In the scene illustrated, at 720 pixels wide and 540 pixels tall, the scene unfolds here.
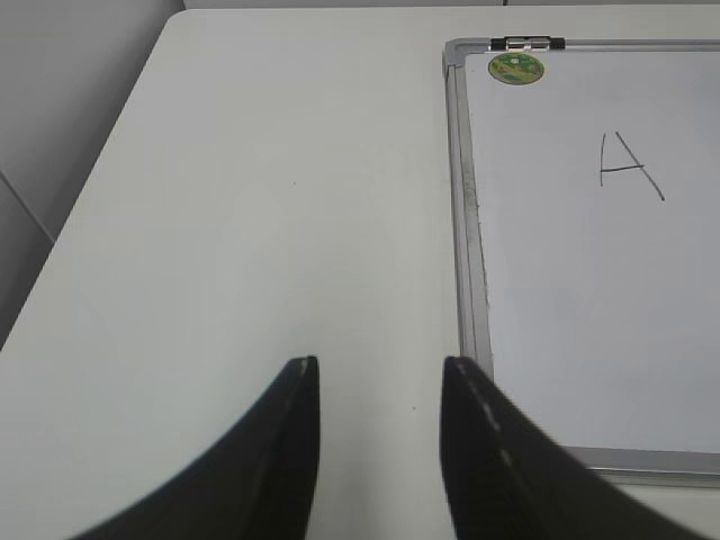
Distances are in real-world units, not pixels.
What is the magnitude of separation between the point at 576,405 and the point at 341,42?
1.518ft

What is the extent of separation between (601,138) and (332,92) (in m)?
0.261

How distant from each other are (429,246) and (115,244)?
254mm

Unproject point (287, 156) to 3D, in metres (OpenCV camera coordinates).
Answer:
(-0.067, -0.087, 0.510)

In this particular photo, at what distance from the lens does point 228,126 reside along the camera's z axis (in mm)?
542

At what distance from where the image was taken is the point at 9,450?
348 mm

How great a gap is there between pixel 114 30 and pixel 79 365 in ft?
1.360

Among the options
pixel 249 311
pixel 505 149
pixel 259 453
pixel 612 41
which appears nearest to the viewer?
pixel 259 453

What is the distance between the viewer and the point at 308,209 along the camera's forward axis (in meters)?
0.466

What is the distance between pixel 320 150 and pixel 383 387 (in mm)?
243

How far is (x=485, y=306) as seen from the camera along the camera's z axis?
1.290 ft

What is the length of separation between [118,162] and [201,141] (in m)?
0.077

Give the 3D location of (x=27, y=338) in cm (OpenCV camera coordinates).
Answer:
(-23.8, 6.2, 40.0)

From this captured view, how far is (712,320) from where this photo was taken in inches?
14.89

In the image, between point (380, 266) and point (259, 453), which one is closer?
point (259, 453)

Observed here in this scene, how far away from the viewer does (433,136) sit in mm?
518

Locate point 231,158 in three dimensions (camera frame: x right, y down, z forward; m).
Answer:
(-0.119, -0.087, 0.513)

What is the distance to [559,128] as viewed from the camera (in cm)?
50.9

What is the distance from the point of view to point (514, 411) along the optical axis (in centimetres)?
9.2

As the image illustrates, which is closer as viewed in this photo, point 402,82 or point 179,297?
point 179,297

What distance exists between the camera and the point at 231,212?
1.540 feet

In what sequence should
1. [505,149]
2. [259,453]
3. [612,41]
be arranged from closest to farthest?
[259,453], [505,149], [612,41]

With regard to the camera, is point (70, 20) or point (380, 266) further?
point (70, 20)
